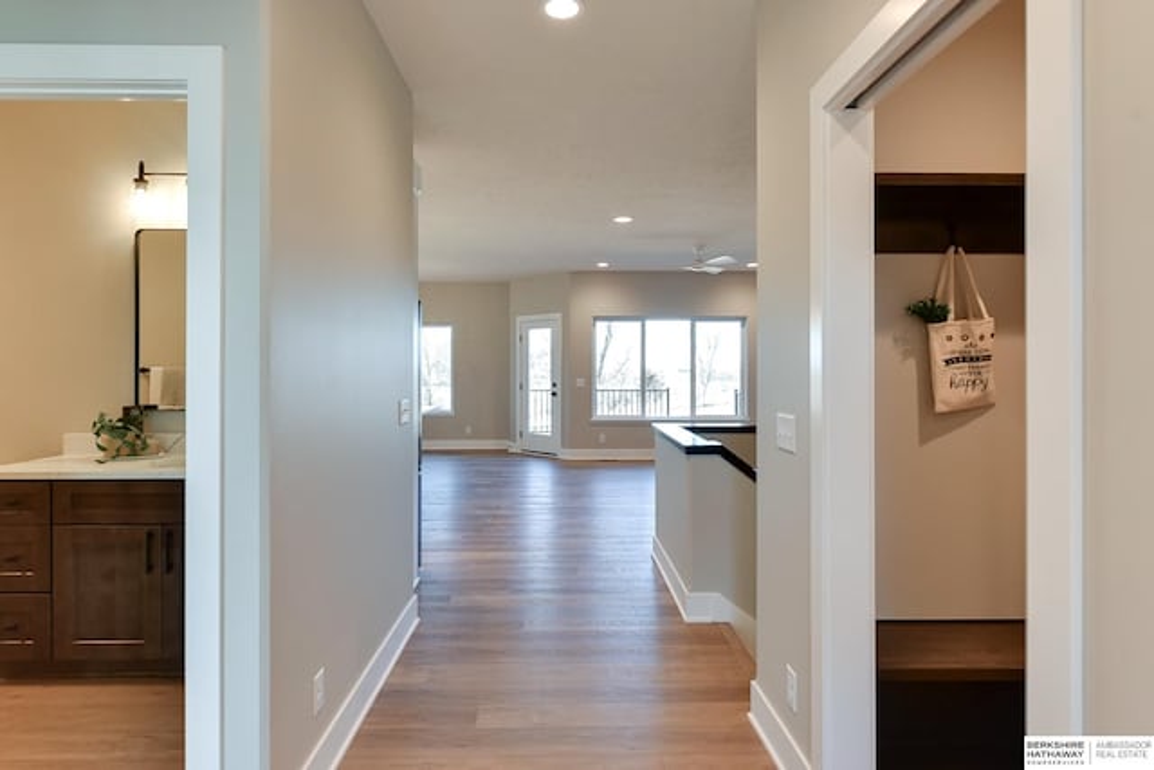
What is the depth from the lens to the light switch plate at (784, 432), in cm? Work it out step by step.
Edges: (785, 412), (786, 452)
Physical size across the line of sight ≈ 13.0 cm
Apparent size = √((786 - 785)² + (452 - 412)²) = 40 px
Focal length ≈ 620 px
Depth = focal length × physical size / apparent size = 620 × 13.0 / 40 = 201.5 cm
